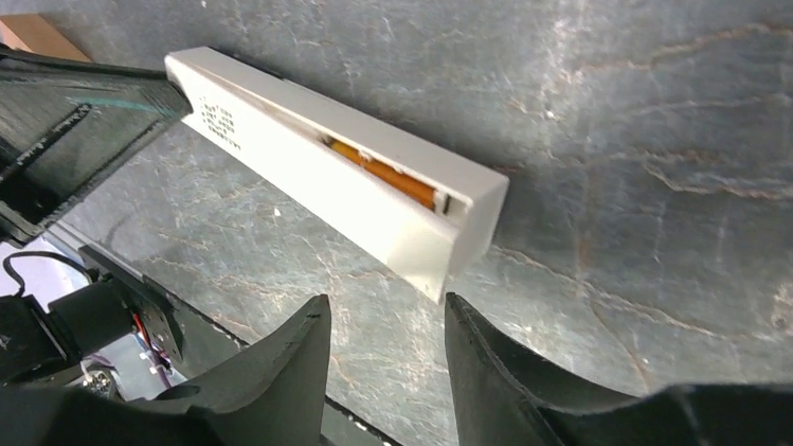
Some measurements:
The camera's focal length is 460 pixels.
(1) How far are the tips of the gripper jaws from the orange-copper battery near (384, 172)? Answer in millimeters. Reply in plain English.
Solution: Straight-line range from the fingertips to the orange-copper battery near (384, 172): 43 mm.
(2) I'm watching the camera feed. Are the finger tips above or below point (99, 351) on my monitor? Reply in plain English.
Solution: The finger tips appear above point (99, 351) in the image.
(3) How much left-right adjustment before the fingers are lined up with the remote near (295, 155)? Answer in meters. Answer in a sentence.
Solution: In the left-right direction, the remote near (295, 155) is displaced from the claw by 0.031 m left.
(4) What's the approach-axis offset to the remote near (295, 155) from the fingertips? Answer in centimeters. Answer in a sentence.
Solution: Along where the gripper points, the separation between its tips and the remote near (295, 155) is 4.1 cm.
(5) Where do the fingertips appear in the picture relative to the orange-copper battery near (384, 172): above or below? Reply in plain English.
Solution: In the picture, the fingertips are below the orange-copper battery near (384, 172).
